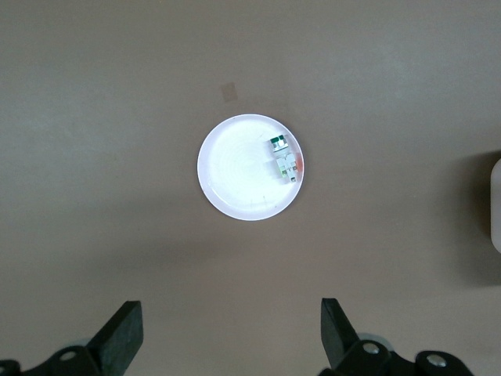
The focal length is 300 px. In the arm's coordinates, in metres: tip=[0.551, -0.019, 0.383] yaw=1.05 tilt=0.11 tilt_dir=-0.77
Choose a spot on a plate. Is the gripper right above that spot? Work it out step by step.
Plate: pixel (240, 179)
Where the gripper would land: (252, 184)
Offset right in the picture: about -0.022 m
Offset up in the picture: about 0.008 m
Picture right, in the arm's axes = (cos(yaw), sin(yaw)) = (cos(1.05), sin(1.05)) = (0.498, 0.867)
Picture up, in the arm's axes = (-sin(yaw), cos(yaw)) = (-0.867, 0.498)
Move = offset right * picture right + offset up * picture up = -0.022 * (0.498, 0.867) + 0.008 * (-0.867, 0.498) = (-0.018, -0.015) m
New position = tip + move = (0.551, -0.019) + (-0.018, -0.015) = (0.533, -0.034) m
Length of the move = sqrt((-0.018)^2 + (-0.015)^2) = 0.023 m
Lined up (within 0.02 m)? 0.023 >= 0.02, so no
